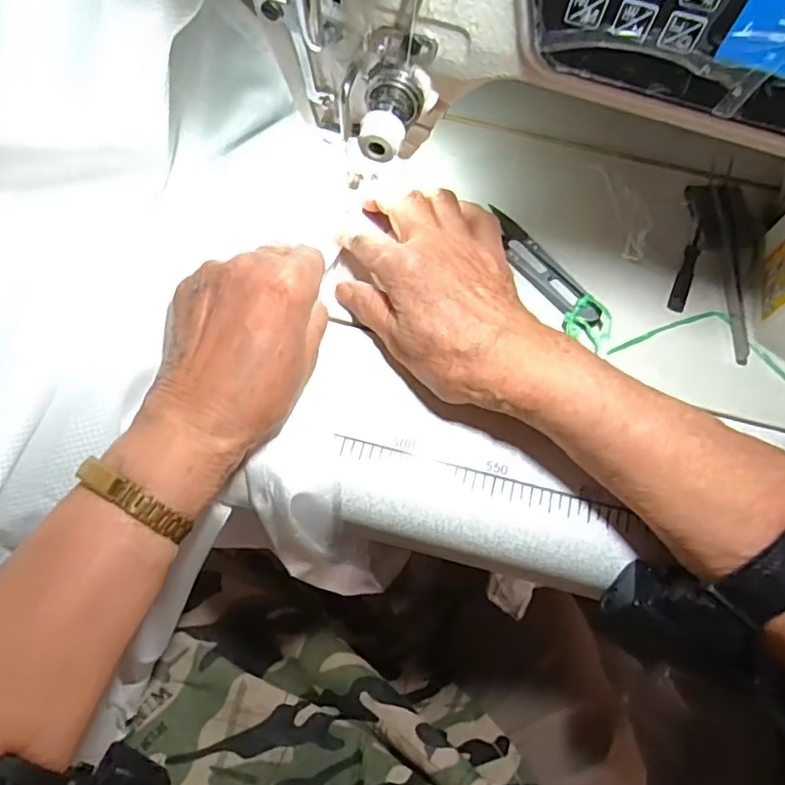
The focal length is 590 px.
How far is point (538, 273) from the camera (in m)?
0.348
